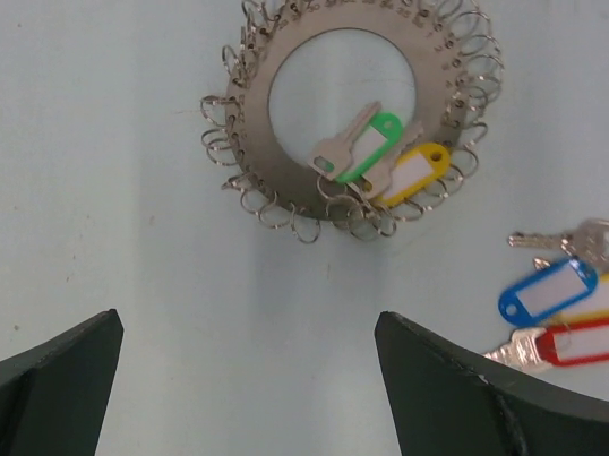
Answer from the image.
Imagine a barrier running down the right edge of the frame. Which would be nearer to it sideways, the blue-tagged key at (569, 281) or the yellow key at (419, 168)?
Answer:
the blue-tagged key
Listing the yellow key at (419, 168) and the blue-tagged key at (569, 281) by position from left to right, someone accidentally reversed the order. Which ended up last, the blue-tagged key at (569, 281) or the yellow key at (419, 168)?
Answer:
the yellow key
